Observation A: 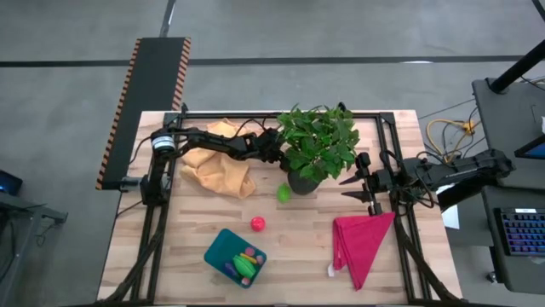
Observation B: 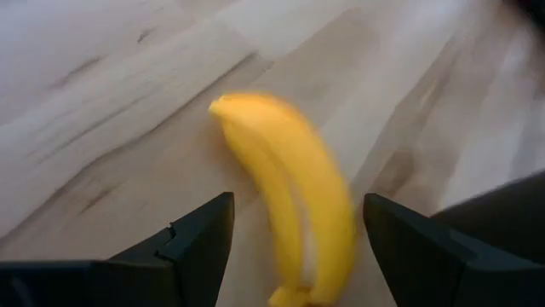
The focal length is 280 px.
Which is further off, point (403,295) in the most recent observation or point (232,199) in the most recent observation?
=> point (232,199) in the most recent observation
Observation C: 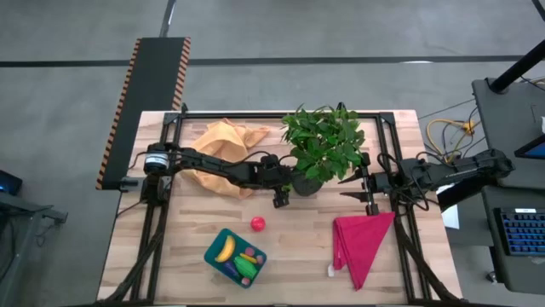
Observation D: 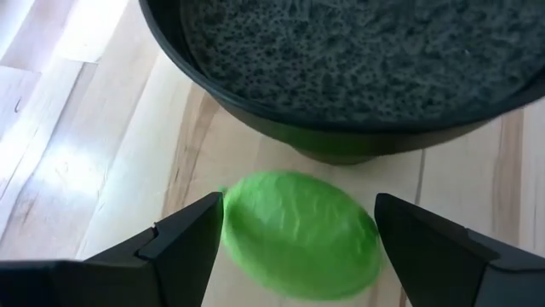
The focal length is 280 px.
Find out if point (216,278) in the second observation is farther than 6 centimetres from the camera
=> Yes
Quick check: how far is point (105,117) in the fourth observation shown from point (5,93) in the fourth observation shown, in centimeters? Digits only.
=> 6.3
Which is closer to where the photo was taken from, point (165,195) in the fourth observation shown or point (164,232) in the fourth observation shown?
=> point (164,232) in the fourth observation shown
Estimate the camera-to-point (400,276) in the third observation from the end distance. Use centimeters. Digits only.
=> 8.0
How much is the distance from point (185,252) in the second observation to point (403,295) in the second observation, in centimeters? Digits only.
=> 6.3
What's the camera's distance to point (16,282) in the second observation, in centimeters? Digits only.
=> 3.6
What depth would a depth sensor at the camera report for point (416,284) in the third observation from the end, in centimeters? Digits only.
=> 7.3
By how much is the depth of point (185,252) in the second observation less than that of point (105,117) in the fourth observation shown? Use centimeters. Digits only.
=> 8.5
